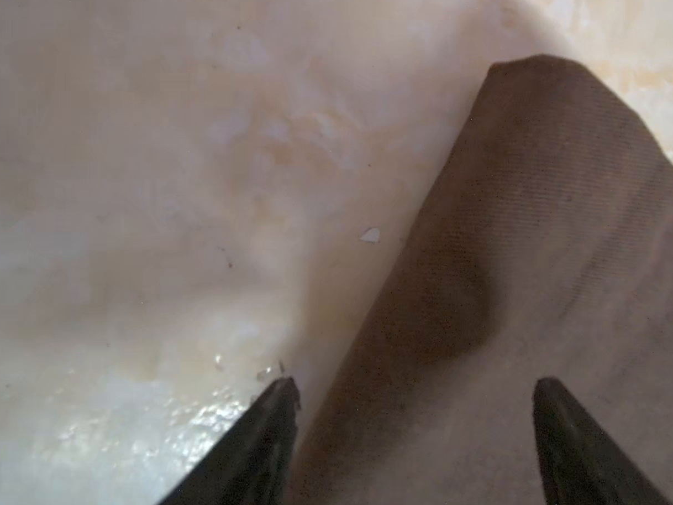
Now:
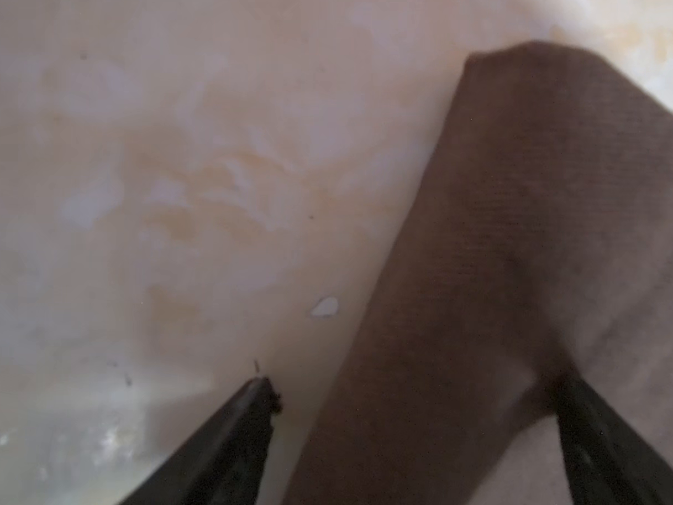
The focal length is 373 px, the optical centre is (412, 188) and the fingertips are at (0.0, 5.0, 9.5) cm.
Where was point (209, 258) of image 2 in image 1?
[297, 182]
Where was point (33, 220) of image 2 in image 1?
[188, 134]
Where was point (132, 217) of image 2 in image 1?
[251, 143]
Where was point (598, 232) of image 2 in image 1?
[581, 175]
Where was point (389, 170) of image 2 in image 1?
[425, 140]
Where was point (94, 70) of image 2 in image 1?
[243, 38]
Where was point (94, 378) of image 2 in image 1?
[208, 258]
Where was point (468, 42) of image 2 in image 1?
[489, 57]
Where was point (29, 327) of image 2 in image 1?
[172, 209]
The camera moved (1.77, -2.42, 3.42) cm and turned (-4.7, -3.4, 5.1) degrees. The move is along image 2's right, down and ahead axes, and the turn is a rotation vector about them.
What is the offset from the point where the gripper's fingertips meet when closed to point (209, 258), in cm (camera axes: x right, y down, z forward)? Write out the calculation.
Match in image 1: (297, 182)
Lens distortion: small
Without the rotation = (297, 182) rotated by (4.7, 3.4, -5.1) degrees = (319, 161)
Disparity in x = 319 - 209 = 110 px
Pixels from centre = 319 - 412 = -93 px
Depth = (focal length · move right - pixels from centre · move ahead) / disparity = (373 · 1.77 - (-93) · 3.42) / 110 = (660.21 - (-318.06)) / 110 = 978.27 / 110 = 8.9 cm
Right of the camera = (x - centre x) · depth / focal length = (209 - 412) · 8.9 / 373 = -4.8 cm
Down from the camera = (y - centre y) · depth / focal length = (258 - 188) · 8.9 / 373 = 1.7 cm
From the fingertips = (right, down, depth) - fingertips = (-4.8, 1.7, 8.9) - (0.0, 5.0, 9.5) = (-4.8, -3.3, -0.6) cm
Would closing now pinch that exact spot? no
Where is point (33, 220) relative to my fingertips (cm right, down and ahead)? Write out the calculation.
Match in image 1: (188, 134)
Lens distortion: small
Without the rotation = (188, 134) rotated by (4.7, 3.4, -5.1) degrees = (209, 124)
Disparity in x = 209 - 33 = 176 px
Pixels from centre = 209 - 412 = -203 px
Depth = (focal length · move right - pixels from centre · move ahead) / disparity = (373 · 1.77 - (-203) · 3.42) / 176 = (660.21 - (-694.26)) / 176 = 1354.47 / 176 = 7.7 cm
Right of the camera = (x - centre x) · depth / focal length = (33 - 412) · 7.7 / 373 = -7.8 cm
Down from the camera = (y - centre y) · depth / focal length = (220 - 188) · 7.7 / 373 = 0.7 cm
From the fingertips = (right, down, depth) - fingertips = (-7.8, 0.7, 7.7) - (0.0, 5.0, 9.5) = (-7.8, -4.3, -1.8) cm
Would closing now pinch that exact spot? no
